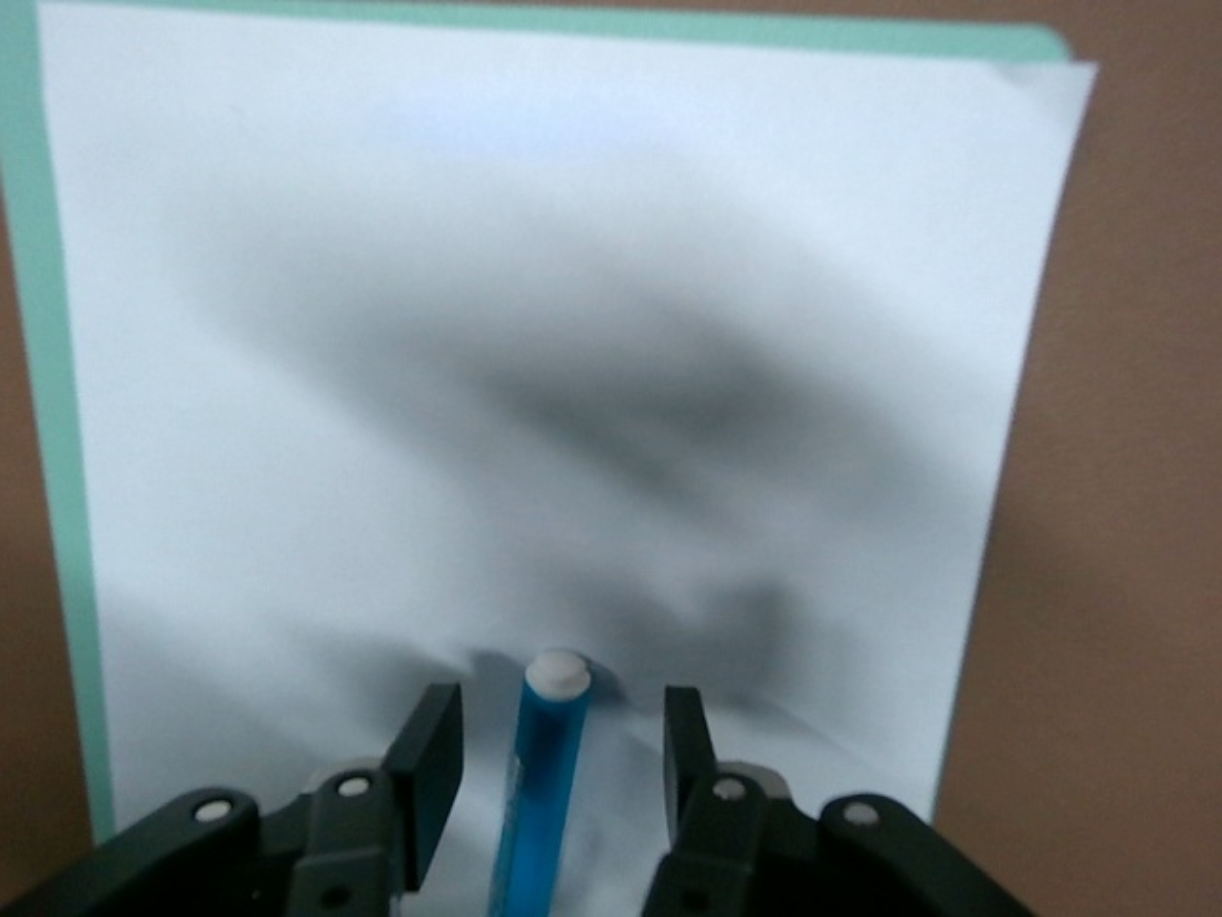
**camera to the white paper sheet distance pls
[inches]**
6.4

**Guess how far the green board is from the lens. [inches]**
5.6

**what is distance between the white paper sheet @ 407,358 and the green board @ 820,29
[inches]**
4.2

